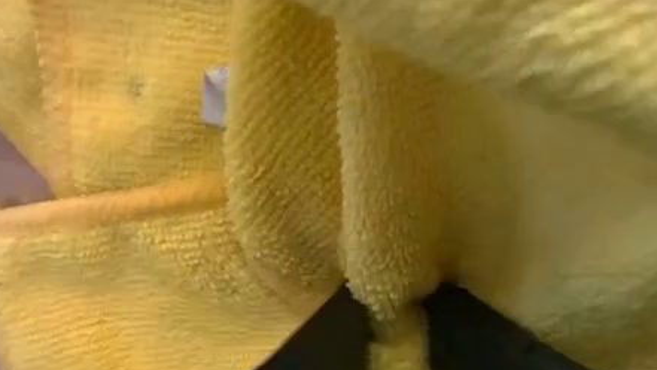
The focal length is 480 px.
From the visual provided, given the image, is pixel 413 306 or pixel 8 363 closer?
pixel 413 306

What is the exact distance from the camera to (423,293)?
0.282ft

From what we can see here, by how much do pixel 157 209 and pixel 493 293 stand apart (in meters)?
0.068

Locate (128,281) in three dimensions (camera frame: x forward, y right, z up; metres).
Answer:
(0.104, -0.042, -0.020)

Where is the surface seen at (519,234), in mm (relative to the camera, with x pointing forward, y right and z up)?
(83, 34, -9)

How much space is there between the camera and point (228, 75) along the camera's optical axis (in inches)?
3.39

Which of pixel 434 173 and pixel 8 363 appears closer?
pixel 434 173

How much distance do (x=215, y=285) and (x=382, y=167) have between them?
0.147 feet

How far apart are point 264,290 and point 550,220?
56 millimetres

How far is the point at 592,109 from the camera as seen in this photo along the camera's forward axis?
2.44 inches

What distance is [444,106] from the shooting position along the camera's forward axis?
3.11 inches

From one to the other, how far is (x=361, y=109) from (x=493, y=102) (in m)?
0.021

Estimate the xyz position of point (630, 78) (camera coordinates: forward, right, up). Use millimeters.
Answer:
(59, 38, 13)

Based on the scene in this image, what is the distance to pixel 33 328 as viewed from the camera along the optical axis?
10.6 centimetres

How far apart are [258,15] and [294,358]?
54mm

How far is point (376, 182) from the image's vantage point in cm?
7.9

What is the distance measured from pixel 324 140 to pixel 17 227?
0.069 meters

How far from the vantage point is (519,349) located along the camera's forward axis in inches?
2.69

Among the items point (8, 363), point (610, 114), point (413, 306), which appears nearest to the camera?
point (610, 114)

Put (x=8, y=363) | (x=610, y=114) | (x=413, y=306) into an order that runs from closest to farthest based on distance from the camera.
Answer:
(x=610, y=114)
(x=413, y=306)
(x=8, y=363)

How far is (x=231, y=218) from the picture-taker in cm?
9.5

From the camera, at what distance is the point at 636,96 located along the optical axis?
0.059 meters

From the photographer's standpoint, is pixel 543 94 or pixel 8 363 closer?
pixel 543 94
